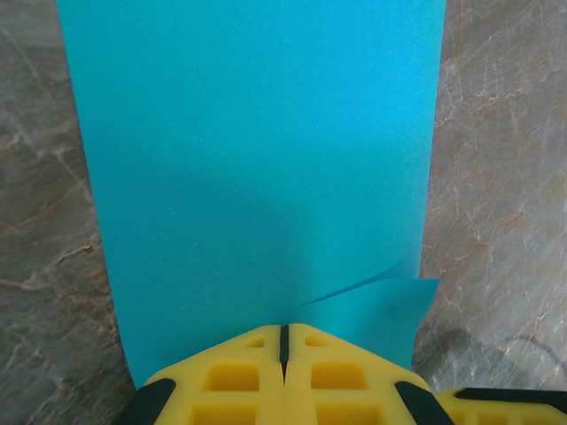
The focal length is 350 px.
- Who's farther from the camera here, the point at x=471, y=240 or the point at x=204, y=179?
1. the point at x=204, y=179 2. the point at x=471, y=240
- 2. the point at x=471, y=240
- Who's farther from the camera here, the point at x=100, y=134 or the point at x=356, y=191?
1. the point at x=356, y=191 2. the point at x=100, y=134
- 1. the point at x=356, y=191
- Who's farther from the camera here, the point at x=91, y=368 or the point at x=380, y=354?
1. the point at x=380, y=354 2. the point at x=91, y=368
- 1. the point at x=380, y=354
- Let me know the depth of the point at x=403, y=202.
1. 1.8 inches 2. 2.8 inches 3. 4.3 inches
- 3. 4.3 inches
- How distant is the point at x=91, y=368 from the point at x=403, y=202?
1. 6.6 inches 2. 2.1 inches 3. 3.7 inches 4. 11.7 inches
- 3. 3.7 inches
